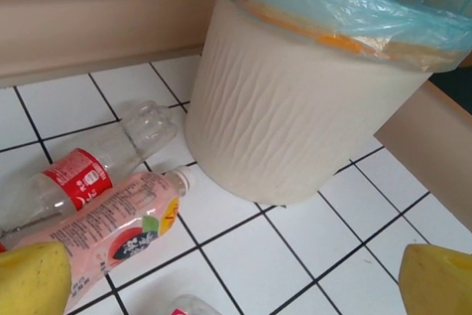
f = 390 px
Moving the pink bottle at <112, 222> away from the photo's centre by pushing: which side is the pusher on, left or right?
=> Right
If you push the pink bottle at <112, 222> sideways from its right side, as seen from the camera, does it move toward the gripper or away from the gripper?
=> Away from the gripper
